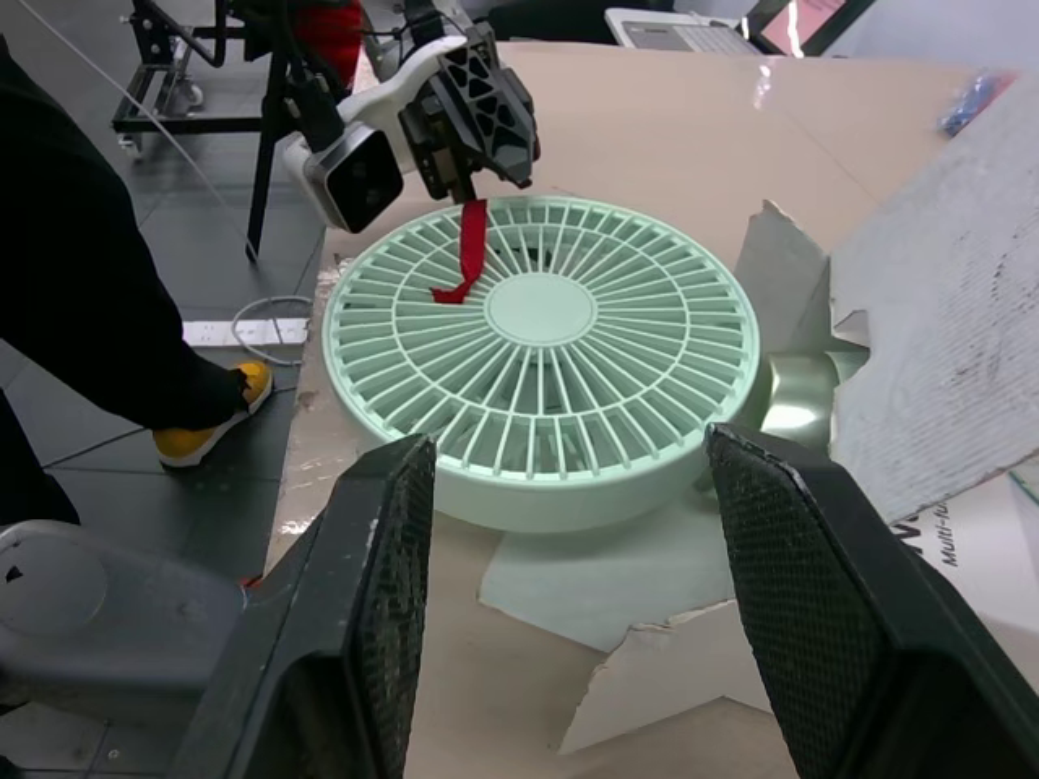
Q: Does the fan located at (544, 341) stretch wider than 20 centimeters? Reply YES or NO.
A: NO.
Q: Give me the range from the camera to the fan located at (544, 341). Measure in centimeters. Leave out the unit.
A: 20.7
